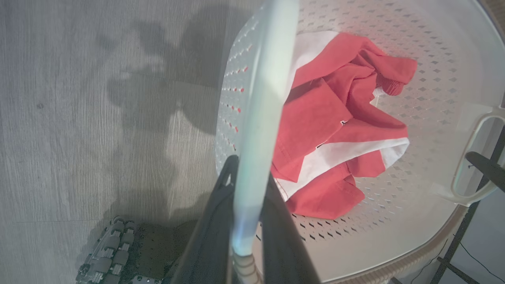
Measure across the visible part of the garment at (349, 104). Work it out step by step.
Real span ~ 19.7 cm
Opposite edges: (327, 218), (363, 37)
Apparent span = sqrt((363 - 327)**2 + (218 - 37)**2) = 185 px
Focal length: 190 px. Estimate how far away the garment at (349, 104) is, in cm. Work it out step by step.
Depth = focal length * real span / apparent span = 190 * 19.7 / 185 = 20.2 cm
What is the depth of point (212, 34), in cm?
38.2
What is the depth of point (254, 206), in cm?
7.2
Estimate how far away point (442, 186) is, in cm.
22.0
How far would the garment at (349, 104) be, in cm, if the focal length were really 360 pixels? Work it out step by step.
Depth = focal length * real span / apparent span = 360 * 19.7 / 185 = 38.3 cm
